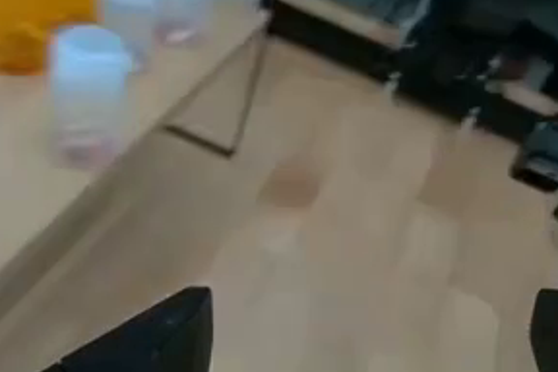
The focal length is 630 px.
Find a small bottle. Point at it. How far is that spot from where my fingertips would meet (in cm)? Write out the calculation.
Where the fingertips would meet: at (369, 322), depth ≈ 11.0 cm
Small bottle: at (88, 70), depth ≈ 28.4 cm
Forward = object depth - fingertip depth = 28.4 - 11.0 = 17.4 cm
Right of the fingertips ≈ -11.1 cm
Down from the fingertips ≈ -8.4 cm
Straight-line distance = √(forward² + right² + down²) = √(17.4² + (-11.1)² + (-8.4)²) = 22.3 cm
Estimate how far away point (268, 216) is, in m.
0.560
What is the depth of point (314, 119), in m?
0.702
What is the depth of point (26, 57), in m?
0.343
